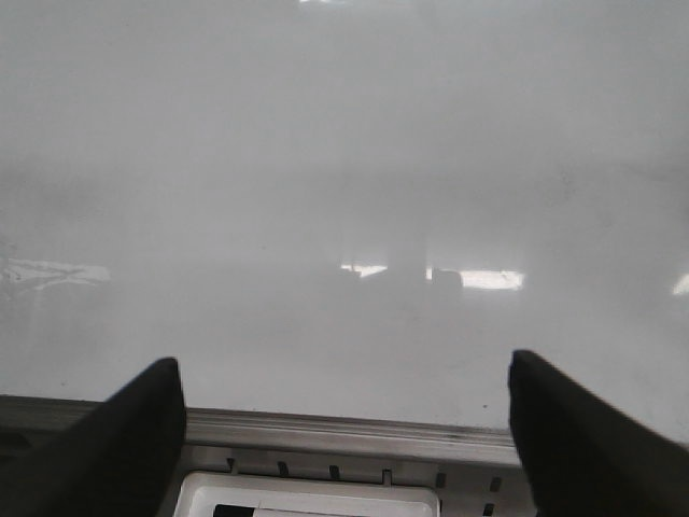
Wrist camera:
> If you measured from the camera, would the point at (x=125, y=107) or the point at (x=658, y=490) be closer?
The point at (x=658, y=490).
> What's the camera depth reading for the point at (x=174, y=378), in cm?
10.2 centimeters.
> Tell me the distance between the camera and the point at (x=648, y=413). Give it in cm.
27.2 centimeters.
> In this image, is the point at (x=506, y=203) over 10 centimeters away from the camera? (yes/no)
Yes.
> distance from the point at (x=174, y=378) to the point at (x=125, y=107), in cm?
24.1 centimeters.
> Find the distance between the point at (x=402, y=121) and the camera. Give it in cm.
28.2 centimeters.
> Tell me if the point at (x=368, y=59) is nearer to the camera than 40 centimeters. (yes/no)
Yes.
